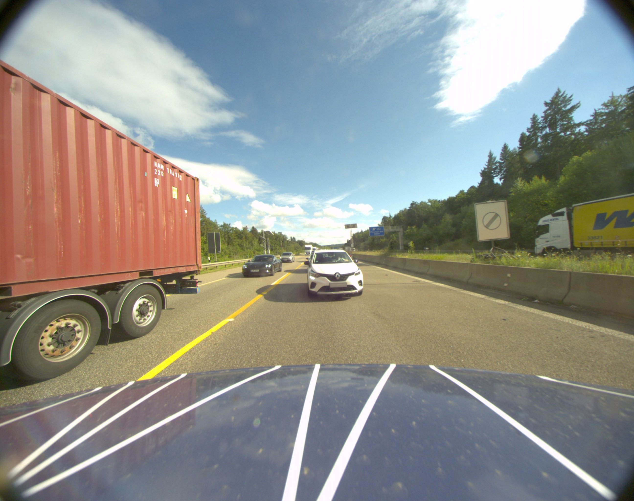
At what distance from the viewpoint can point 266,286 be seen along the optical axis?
10.7 m

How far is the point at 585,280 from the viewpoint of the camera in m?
5.21

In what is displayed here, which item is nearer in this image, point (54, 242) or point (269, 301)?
point (54, 242)

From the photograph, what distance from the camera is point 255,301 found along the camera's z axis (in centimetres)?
772

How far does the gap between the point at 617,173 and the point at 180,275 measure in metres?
32.9

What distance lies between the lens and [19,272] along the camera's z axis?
253 centimetres

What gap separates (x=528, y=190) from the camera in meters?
29.0

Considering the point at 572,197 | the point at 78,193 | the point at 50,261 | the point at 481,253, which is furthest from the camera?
the point at 481,253

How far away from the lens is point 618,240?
42.4ft

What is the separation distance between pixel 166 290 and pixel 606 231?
23.6 meters

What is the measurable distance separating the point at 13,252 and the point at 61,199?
2.75 ft

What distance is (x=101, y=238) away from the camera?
3.48 m

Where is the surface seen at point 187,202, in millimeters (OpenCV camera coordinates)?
(-3393, -1298, 5773)

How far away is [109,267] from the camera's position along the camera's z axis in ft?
11.8

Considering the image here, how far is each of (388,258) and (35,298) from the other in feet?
66.5

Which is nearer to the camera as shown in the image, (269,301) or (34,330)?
(34,330)

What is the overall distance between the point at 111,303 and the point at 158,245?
4.54 ft

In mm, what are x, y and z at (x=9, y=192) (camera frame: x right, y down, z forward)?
(-3407, -668, 2458)

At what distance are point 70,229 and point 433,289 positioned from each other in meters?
9.81

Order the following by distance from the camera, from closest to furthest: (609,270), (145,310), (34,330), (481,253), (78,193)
1. (34,330)
2. (78,193)
3. (145,310)
4. (609,270)
5. (481,253)

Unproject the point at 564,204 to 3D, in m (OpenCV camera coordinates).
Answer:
(26.26, -5.14, 23.73)

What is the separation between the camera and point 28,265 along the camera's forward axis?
2.61 meters

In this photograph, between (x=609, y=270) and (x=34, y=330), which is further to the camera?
(x=609, y=270)
